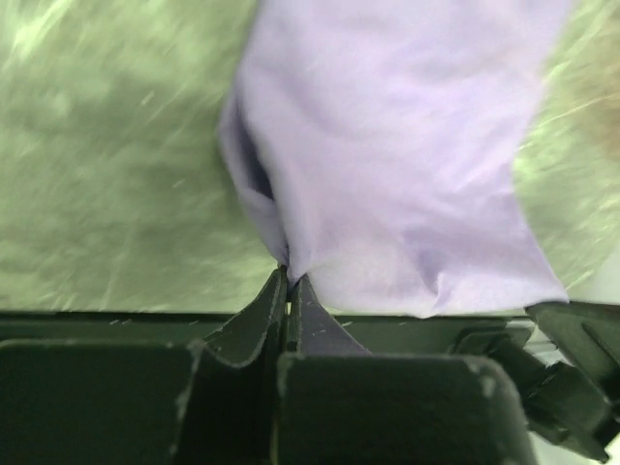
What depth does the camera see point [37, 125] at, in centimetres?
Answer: 16 cm
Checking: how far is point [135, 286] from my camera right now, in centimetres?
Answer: 21 cm
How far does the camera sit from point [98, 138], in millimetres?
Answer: 171 mm
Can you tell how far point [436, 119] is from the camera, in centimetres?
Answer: 26 cm
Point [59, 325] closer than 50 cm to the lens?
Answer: Yep
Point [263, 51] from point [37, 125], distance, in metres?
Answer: 0.11 m
